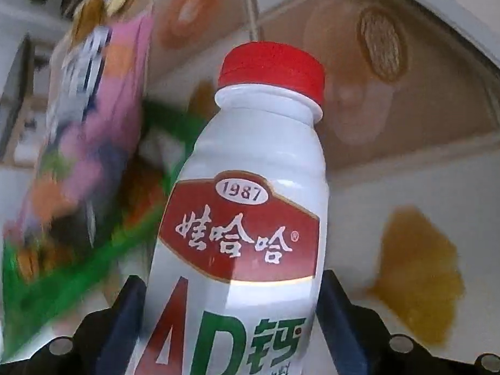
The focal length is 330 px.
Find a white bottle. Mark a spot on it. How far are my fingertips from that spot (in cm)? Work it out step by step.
Where the fingertips would meet: pixel (231, 290), depth ~ 12.9 cm
White bottle: pixel (239, 255), depth ~ 9.1 cm
Forward = object depth - fingertip depth = 9.1 - 12.9 = -3.8 cm
Right of the fingertips ~ 0.2 cm
Down from the fingertips ~ -2.1 cm
Total distance = sqrt(forward**2 + right**2 + down**2) = sqrt((-3.8)**2 + 0.2**2 + (-2.1)**2) = 4.3 cm
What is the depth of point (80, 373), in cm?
7.0
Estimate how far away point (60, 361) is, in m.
0.07
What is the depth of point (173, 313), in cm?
9.3
